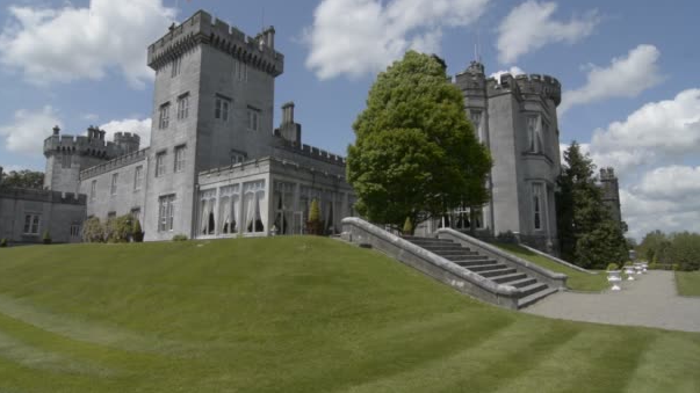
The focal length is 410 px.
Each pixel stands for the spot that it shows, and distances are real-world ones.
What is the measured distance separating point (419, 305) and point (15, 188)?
47.0m

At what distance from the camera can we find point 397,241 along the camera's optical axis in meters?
15.4

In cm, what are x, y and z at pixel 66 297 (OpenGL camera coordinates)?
(-1013, -361, -1466)

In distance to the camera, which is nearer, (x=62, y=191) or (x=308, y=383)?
(x=308, y=383)

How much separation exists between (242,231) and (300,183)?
5.08 meters

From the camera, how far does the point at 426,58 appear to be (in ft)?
90.3

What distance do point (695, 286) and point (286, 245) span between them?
58.3 ft

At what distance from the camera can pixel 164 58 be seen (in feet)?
117

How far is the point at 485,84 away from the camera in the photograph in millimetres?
34971

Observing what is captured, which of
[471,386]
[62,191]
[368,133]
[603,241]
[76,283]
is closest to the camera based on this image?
[471,386]

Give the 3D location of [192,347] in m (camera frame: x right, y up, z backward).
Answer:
(-3.41, -3.26, -8.85)

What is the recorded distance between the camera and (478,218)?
33204 mm

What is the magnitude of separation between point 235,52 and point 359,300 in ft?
97.9

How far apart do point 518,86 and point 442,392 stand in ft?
113

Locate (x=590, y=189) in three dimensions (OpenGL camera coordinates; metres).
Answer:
(20.58, 0.60, -35.12)

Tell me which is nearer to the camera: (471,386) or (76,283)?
(471,386)

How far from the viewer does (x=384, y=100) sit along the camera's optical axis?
26.9 m

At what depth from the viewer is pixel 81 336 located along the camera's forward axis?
10.4 m

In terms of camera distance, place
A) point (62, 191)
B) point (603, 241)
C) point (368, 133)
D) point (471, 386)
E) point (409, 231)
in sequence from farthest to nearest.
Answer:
point (62, 191), point (603, 241), point (368, 133), point (409, 231), point (471, 386)

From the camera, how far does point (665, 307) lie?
506 inches

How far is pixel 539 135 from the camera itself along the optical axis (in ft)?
113

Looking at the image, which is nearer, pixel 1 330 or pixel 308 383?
pixel 308 383

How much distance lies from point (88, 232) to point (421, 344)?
40.2m
